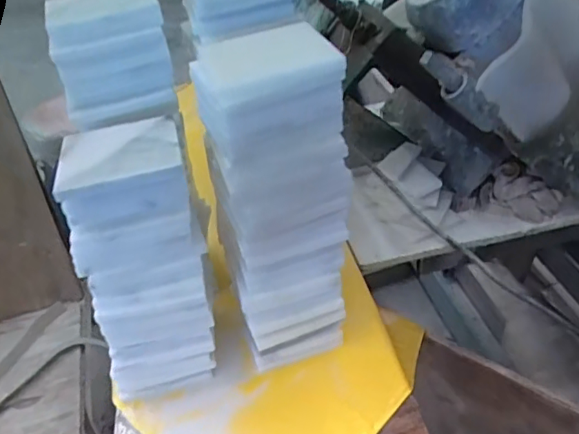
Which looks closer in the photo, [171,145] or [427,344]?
[171,145]

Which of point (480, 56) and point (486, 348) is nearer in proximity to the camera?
point (480, 56)

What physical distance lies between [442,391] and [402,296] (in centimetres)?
70.3

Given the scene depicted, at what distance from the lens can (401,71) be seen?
655 millimetres

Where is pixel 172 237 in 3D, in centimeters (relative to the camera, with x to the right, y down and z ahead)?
(-10.1, 1.8, 46.7)

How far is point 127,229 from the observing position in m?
0.448

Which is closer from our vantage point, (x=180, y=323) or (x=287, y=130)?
(x=287, y=130)

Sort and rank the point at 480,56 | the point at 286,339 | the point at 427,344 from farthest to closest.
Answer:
the point at 427,344
the point at 480,56
the point at 286,339

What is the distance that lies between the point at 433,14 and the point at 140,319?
459 millimetres

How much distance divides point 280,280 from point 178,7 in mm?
294

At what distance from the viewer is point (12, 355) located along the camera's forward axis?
53.66 inches

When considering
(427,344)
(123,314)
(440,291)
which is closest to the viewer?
(123,314)

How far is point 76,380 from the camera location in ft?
4.122

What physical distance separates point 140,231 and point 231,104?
0.135 meters

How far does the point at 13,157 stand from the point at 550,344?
153.4 cm

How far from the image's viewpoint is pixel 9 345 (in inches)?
54.60

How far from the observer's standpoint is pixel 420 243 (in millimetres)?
832

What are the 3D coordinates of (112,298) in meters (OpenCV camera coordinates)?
(-0.158, 0.073, 0.481)

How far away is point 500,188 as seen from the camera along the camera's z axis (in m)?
0.854

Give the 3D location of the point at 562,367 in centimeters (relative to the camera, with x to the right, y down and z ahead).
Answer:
(76.9, 42.4, 151.6)

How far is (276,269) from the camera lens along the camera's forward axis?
512 mm

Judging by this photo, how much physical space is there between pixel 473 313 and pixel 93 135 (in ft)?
3.788

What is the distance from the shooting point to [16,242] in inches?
53.58
